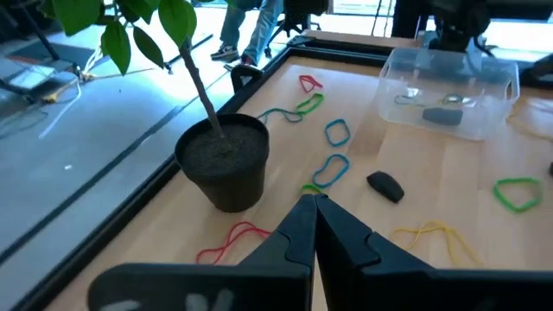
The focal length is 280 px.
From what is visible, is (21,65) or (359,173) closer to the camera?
(359,173)

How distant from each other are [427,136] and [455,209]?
148 millimetres

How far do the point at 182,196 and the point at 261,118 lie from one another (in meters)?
0.21

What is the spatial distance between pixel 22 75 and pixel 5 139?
86.2 centimetres

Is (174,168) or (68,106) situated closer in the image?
(174,168)

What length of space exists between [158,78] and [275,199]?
2.57 meters

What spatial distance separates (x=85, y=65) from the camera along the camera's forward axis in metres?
2.81

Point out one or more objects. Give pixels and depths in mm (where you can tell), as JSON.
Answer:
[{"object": "clear bin", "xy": [449, 90]}, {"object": "plant pot", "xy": [225, 160], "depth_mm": 353}]

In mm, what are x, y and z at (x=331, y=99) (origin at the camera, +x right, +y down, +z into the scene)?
(106, -119, 569)

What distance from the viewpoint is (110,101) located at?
235.2 cm

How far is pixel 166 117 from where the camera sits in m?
2.10

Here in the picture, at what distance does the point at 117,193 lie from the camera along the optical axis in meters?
1.59

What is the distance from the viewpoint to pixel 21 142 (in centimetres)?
204.4

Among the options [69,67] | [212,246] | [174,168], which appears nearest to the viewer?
[212,246]

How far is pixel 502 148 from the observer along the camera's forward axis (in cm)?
43.1

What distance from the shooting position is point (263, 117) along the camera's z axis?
550 millimetres

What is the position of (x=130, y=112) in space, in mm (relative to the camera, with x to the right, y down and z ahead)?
(-1166, -360, 2192)

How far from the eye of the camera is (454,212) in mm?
361
